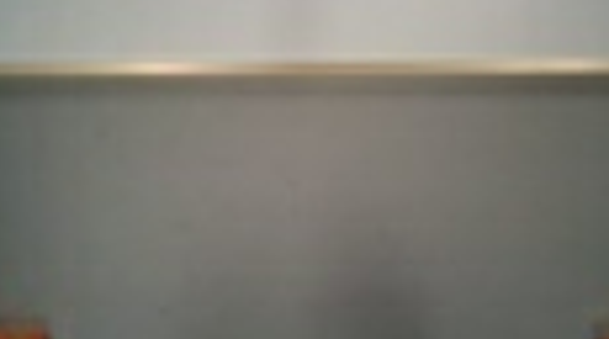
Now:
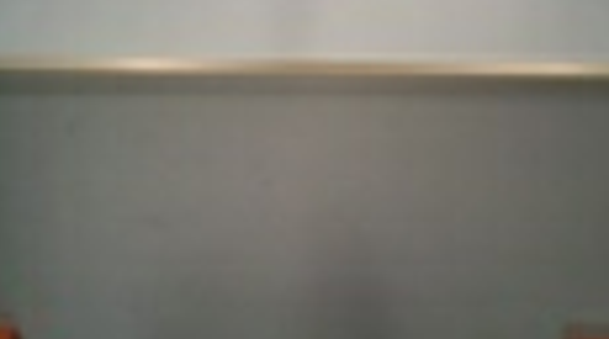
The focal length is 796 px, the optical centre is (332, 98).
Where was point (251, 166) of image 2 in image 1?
[279, 168]
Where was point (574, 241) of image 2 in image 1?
[604, 237]
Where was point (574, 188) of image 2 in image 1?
[603, 184]
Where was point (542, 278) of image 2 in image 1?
[572, 275]
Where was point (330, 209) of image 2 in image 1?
[359, 209]
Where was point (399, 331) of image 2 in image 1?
[429, 330]
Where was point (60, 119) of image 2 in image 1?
[90, 124]
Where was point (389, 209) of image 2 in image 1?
[417, 208]
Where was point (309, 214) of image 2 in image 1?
[338, 215]
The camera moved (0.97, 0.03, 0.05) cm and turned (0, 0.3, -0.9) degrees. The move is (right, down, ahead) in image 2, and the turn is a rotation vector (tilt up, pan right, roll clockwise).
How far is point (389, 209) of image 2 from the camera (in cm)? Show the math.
Match in image 1: (417, 208)
Lens distortion: small
Without the rotation = (417, 208) rotated by (0, -0.3, 0.9) degrees = (411, 209)
Parallax in x = 411 - 389 = 22 px
Pixels from centre = 411 - 332 = 79 px
Depth = (focal length * move right - pixels from centre * move ahead) / parallax = (796 * 0.97 - 79 * 0.05) / 22 = (772.12 - 3.95) / 22 = 768.17 / 22 = 34.9 cm
